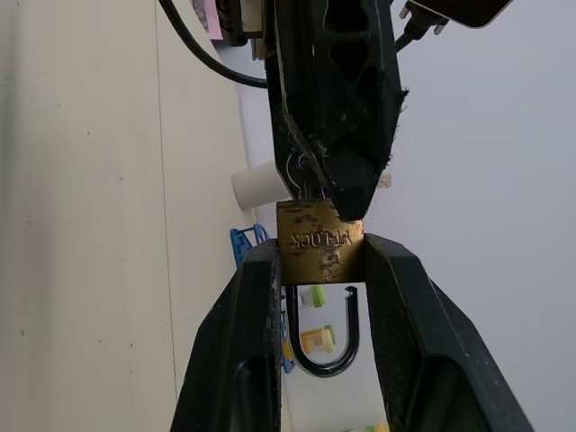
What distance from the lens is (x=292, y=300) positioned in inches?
4.37

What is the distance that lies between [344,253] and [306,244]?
0.034ft

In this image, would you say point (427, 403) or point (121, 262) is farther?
point (121, 262)

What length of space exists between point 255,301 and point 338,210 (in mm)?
38

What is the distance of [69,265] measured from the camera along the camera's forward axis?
240mm

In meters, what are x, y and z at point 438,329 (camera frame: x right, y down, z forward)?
(0.027, 0.020, 0.062)

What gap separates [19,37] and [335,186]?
0.954 ft

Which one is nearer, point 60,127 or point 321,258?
point 321,258

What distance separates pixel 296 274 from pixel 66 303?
200 mm

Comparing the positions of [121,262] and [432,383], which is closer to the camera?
[432,383]

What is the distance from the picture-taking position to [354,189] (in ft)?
0.284

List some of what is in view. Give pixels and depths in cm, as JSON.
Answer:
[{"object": "brass padlock", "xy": [319, 240], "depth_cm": 9.6}]

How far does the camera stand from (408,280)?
7.1cm

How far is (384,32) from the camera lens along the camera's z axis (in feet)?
0.221

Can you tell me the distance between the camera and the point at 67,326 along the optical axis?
223 millimetres

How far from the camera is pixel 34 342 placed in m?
0.199

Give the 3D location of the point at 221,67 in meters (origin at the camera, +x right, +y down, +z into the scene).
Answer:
(-0.039, -0.094, 0.222)

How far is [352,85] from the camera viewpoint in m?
0.069
